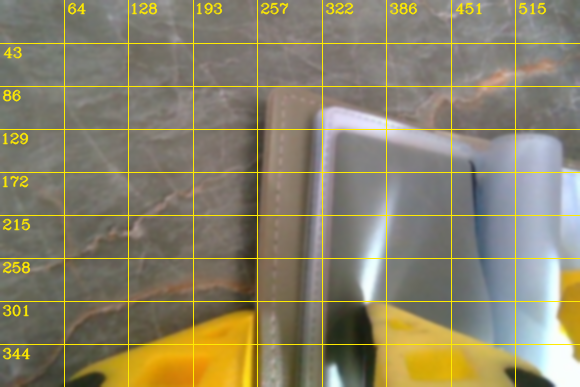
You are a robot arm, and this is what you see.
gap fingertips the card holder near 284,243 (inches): 0.9
